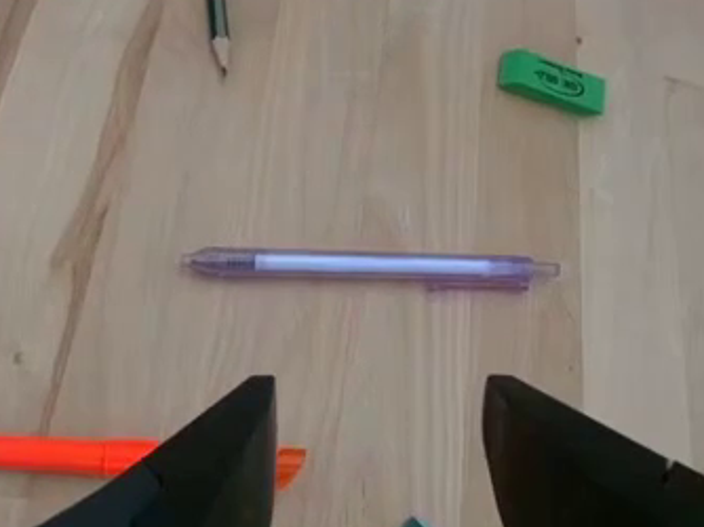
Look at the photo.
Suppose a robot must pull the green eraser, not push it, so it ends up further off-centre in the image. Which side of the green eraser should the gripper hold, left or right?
right
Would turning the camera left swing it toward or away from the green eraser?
away from
